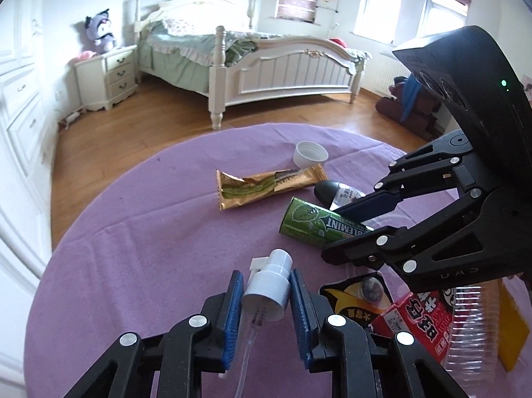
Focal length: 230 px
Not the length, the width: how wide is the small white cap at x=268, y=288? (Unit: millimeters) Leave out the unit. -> 18
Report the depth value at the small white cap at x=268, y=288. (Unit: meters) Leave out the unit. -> 0.100
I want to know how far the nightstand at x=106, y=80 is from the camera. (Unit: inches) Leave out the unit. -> 58.1
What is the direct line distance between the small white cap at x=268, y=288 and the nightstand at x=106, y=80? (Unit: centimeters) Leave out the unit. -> 247.7
